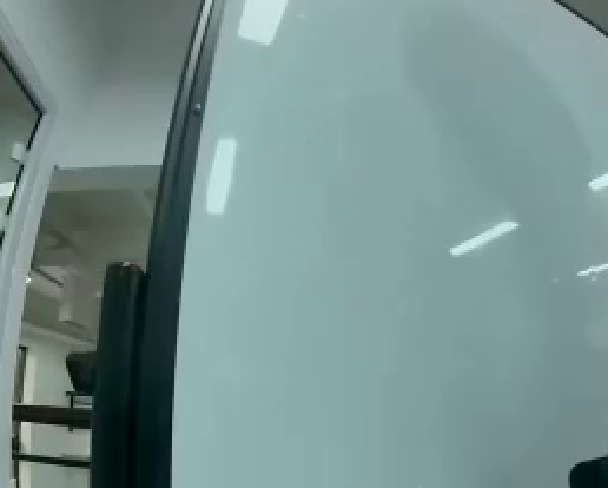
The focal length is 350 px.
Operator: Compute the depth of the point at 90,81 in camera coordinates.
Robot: 1.79 meters.
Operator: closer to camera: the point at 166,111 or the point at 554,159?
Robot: The point at 554,159.
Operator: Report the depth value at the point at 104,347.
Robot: 0.15 meters.
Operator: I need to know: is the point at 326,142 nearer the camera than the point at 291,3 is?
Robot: Yes.
